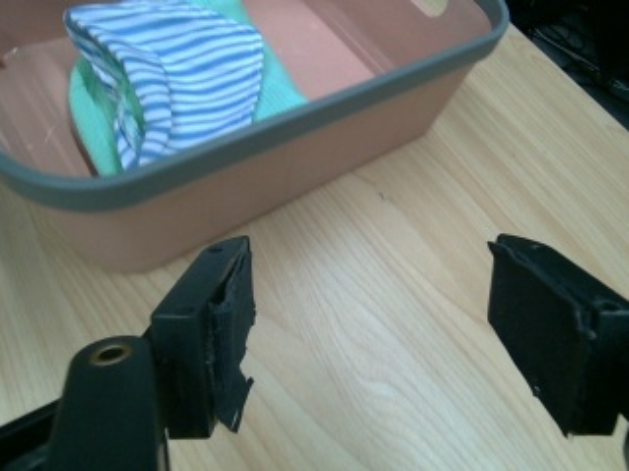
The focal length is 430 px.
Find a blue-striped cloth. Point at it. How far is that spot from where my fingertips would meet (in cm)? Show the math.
Where the fingertips would meet: pixel (369, 260), depth ≈ 11.2 cm
Blue-striped cloth: pixel (175, 57), depth ≈ 24.2 cm
Forward = object depth - fingertip depth = 24.2 - 11.2 = 13.0 cm
Right of the fingertips ≈ -9.9 cm
Down from the fingertips ≈ -10.7 cm
Straight-line distance = √(forward² + right² + down²) = √(13.0² + (-9.9)² + (-10.7)²) = 19.5 cm
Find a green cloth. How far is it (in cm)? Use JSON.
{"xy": [91, 106], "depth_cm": 24.3}
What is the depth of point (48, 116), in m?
0.25
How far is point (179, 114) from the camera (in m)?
0.23
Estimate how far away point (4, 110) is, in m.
0.24
